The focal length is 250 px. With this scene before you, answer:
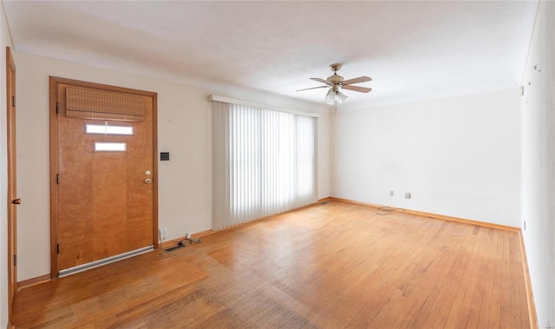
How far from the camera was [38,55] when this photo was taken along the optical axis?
2566 millimetres

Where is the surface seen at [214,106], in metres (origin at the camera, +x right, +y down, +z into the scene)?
(-1.01, -0.94, 4.01)

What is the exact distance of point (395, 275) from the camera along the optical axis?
8.80 feet

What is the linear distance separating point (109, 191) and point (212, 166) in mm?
1437

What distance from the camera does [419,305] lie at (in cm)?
219

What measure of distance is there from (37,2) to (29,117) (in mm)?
1270

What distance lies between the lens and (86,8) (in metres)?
1.90

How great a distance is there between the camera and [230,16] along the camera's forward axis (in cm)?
201

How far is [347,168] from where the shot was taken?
20.6 feet

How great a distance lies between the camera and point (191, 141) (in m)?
3.78

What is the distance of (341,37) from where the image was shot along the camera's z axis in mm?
2395

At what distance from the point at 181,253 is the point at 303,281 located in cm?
171

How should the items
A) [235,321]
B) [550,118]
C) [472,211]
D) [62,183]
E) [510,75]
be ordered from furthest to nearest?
[472,211], [510,75], [62,183], [235,321], [550,118]

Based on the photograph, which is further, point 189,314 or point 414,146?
point 414,146

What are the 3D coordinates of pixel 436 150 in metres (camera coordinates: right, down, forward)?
(3.12, -0.27, 4.87)

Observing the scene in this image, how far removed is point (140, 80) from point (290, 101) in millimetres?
2873

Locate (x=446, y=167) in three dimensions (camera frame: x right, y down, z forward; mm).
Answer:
(3237, 50, 4770)

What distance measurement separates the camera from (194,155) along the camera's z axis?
3.82 meters

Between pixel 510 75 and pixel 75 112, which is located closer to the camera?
pixel 75 112

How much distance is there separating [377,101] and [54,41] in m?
5.31

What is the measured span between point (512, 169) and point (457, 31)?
320 centimetres

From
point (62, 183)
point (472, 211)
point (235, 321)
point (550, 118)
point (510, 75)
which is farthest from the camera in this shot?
point (472, 211)

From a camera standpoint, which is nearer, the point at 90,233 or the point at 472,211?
the point at 90,233
